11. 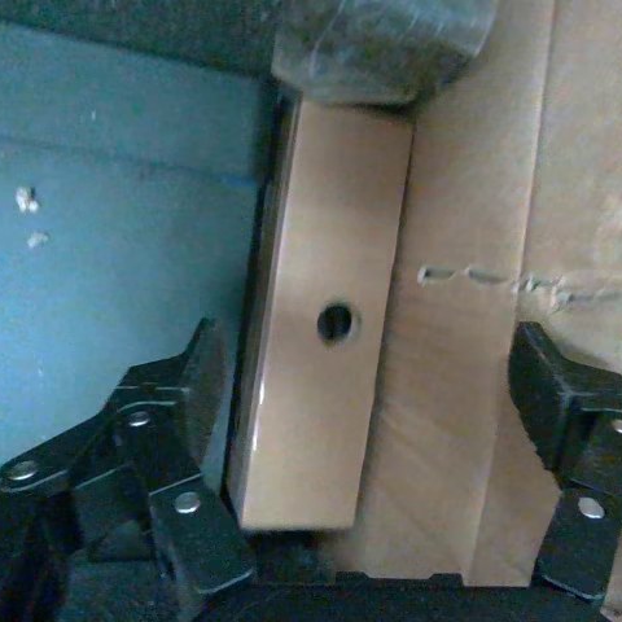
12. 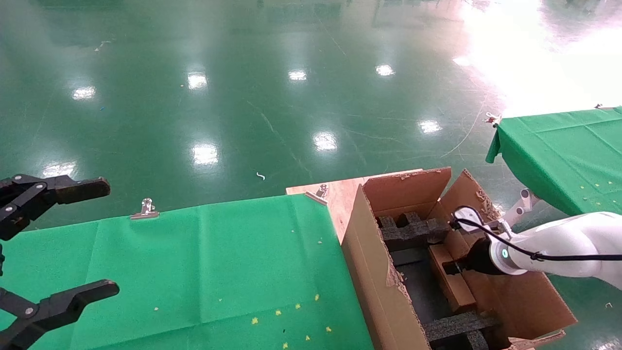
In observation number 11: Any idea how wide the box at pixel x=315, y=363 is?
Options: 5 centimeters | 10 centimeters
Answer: 5 centimeters
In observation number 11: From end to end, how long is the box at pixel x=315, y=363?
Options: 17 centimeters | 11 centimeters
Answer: 17 centimeters
